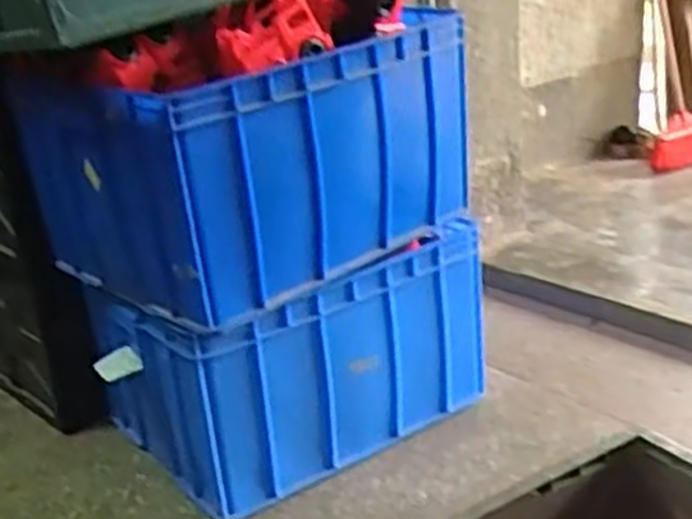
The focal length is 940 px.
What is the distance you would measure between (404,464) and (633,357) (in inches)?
24.81

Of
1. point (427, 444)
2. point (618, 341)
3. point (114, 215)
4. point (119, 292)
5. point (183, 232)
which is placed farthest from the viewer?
point (618, 341)

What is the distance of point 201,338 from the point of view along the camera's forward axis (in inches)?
55.15

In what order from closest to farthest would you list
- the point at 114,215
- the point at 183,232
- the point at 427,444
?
the point at 183,232
the point at 114,215
the point at 427,444

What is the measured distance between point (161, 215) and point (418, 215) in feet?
1.55

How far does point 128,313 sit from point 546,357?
0.94 m

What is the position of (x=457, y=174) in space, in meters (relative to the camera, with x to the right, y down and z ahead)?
(0.192, -0.147, 1.636)

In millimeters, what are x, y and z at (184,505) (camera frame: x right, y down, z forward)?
(-281, 430, 1637)

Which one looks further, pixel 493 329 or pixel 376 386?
pixel 493 329

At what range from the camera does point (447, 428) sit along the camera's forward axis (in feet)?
5.85

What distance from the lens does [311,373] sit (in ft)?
5.10

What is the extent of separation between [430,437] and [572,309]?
0.60 meters

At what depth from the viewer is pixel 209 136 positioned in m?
1.24

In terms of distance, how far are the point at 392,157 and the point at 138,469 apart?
0.75 m

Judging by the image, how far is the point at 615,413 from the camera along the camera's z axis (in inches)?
69.93

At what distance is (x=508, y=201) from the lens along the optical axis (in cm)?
254.4

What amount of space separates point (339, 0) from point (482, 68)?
3.103 ft

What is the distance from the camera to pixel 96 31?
1.17 metres

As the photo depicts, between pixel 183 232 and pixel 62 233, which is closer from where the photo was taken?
pixel 183 232

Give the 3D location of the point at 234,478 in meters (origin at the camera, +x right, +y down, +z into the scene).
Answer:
(-0.184, 0.363, 1.553)

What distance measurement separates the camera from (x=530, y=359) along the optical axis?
2.04 metres

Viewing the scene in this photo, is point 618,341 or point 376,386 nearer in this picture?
point 376,386

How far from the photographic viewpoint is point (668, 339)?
2.04 m
